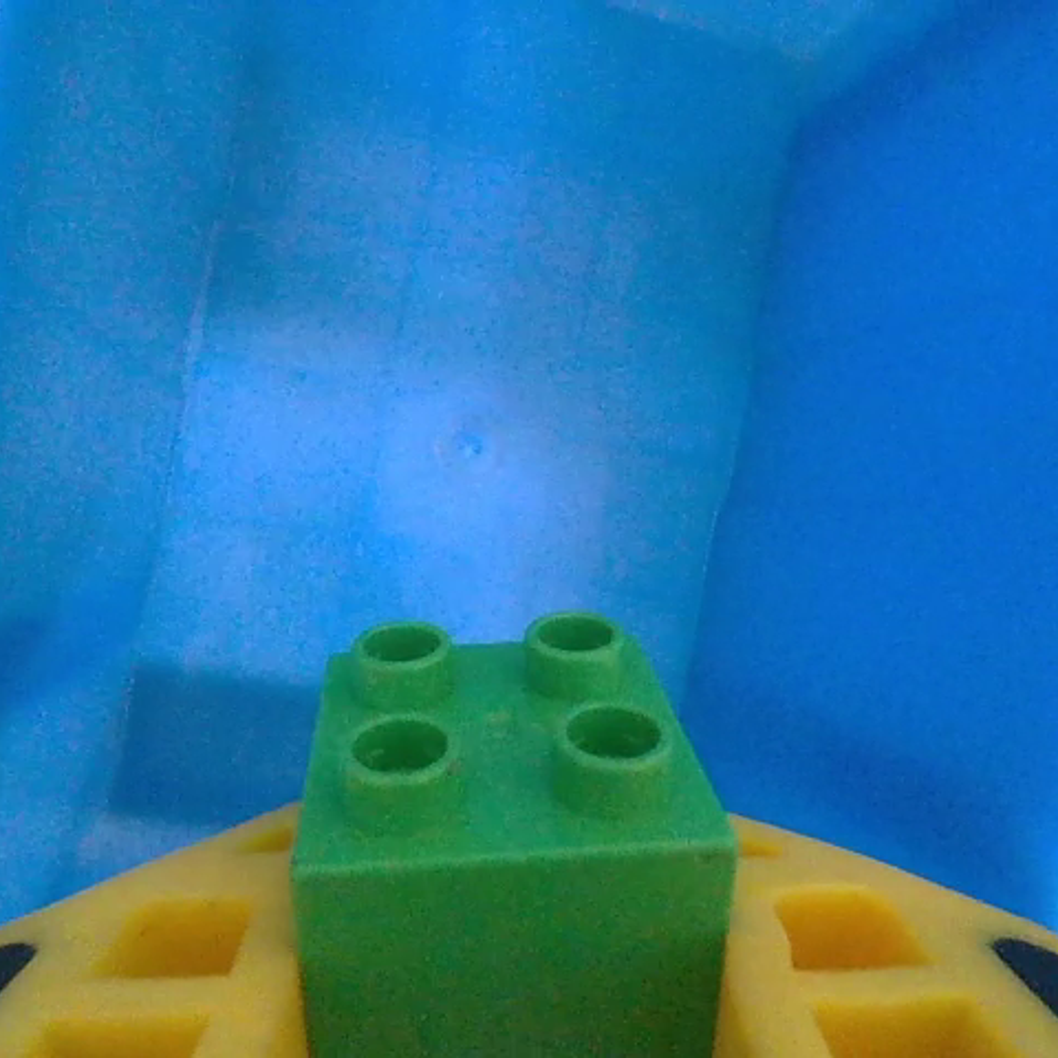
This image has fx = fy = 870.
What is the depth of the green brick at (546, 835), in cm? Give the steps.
True size ~ 3.2 cm
Edge pixels: (298, 835), (732, 835)
Size in pixels = 732 - 298 = 434 px
Distance = focal length * true size / size in pixels = 870 * 3.2 / 434 = 6.4 cm
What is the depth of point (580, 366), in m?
0.201
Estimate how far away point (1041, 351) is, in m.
0.122
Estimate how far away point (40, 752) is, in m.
0.133
